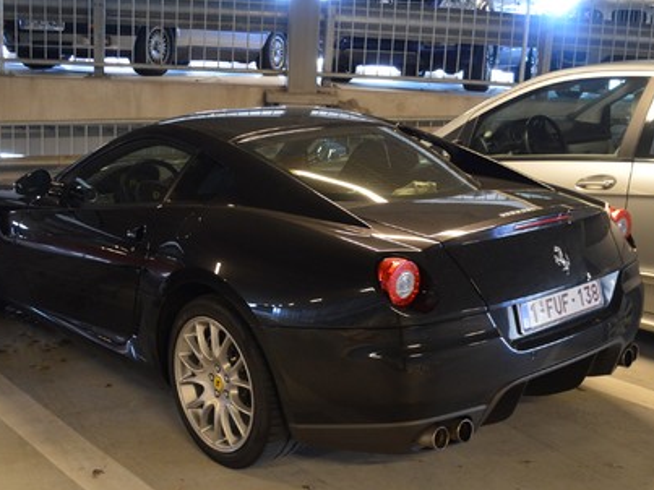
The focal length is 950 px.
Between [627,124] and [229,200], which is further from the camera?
[627,124]

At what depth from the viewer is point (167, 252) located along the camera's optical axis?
3.91 metres

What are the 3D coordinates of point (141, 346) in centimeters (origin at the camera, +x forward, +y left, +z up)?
(414, 81, -45)

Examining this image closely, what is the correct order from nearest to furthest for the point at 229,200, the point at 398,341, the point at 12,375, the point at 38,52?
the point at 398,341 → the point at 229,200 → the point at 12,375 → the point at 38,52

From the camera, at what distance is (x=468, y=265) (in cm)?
334

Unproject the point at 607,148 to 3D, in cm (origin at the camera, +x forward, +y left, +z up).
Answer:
(523, -153, 53)

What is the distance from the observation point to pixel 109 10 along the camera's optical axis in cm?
1216

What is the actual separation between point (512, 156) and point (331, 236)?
252 centimetres

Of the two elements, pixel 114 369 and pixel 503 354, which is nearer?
pixel 503 354

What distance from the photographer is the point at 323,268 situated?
334 cm

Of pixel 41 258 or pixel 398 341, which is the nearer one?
pixel 398 341

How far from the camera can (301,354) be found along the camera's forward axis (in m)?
3.35

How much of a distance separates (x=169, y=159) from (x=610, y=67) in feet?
8.54

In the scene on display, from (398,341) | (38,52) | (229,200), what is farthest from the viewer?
(38,52)

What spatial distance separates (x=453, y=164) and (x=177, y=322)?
1.67 metres

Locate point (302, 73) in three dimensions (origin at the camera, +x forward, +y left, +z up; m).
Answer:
(11.09, 0.28, 1.99)

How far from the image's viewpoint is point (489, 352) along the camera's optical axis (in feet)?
10.9

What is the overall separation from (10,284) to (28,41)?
7997 mm

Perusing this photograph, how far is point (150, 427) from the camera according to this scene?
4166 mm

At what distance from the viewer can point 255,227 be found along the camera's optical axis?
363 centimetres

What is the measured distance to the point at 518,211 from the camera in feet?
12.3

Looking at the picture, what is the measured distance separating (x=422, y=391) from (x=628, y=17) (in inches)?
402

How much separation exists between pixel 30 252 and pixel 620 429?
3.02 m
